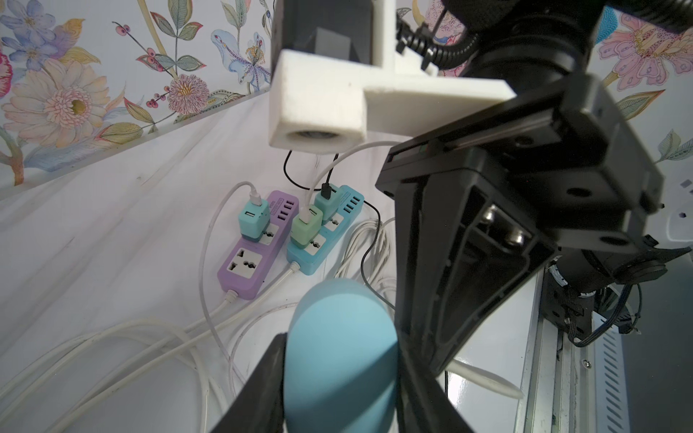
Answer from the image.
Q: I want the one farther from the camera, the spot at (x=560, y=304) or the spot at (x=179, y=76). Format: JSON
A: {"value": "spot at (x=179, y=76)"}
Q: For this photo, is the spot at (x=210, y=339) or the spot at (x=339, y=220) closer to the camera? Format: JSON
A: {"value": "spot at (x=210, y=339)"}
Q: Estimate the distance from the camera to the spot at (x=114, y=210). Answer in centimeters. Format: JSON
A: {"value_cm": 36.2}
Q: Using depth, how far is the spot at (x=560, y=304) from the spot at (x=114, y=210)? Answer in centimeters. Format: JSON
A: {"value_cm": 69.4}
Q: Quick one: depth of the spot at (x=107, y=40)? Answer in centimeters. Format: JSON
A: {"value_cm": 38.1}
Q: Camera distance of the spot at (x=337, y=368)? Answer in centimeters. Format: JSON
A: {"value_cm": 7.6}
